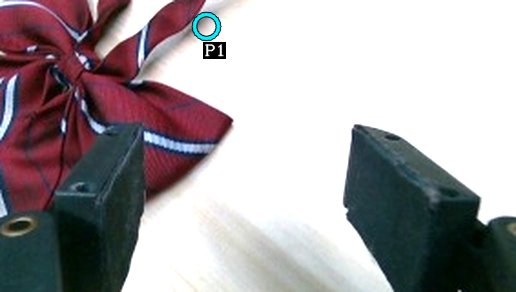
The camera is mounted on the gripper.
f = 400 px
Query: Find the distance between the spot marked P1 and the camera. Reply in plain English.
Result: That's 177 mm.
